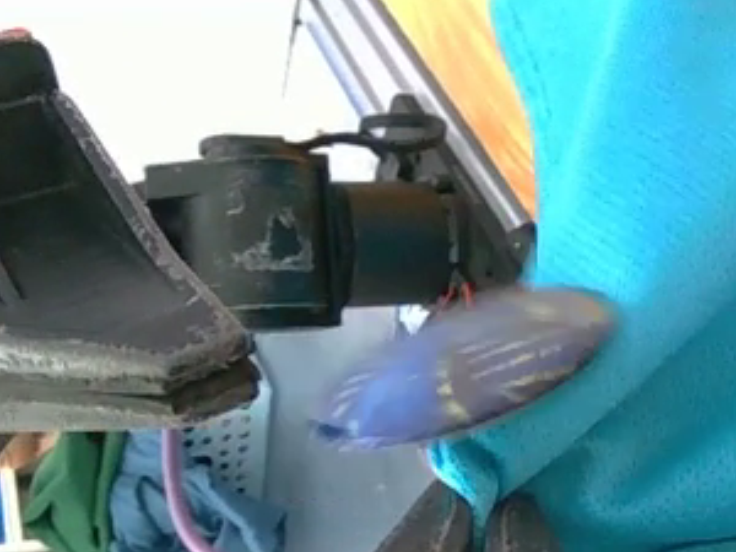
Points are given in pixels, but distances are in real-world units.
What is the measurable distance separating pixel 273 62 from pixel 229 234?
1.217ft

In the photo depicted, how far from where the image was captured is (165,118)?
2.680ft

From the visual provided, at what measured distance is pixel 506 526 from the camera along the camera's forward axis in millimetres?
115

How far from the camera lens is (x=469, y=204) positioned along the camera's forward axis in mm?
521

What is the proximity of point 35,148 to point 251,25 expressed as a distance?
610 mm

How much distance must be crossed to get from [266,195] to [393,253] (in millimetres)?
72

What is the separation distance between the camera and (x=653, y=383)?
0.484 ft

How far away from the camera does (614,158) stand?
15.9cm

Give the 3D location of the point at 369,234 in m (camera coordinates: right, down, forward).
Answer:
(0.003, -0.019, 0.504)

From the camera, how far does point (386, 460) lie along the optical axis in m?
0.658

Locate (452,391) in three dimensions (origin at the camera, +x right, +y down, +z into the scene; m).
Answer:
(0.011, 0.015, 0.132)

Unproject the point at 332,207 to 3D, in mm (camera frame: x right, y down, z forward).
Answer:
(-14, -31, 501)

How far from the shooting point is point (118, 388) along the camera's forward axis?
15.1cm

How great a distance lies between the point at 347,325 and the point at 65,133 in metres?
0.518

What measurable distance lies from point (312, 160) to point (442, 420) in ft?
1.236

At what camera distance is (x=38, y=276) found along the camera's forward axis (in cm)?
17.2

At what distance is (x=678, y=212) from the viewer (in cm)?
14.9
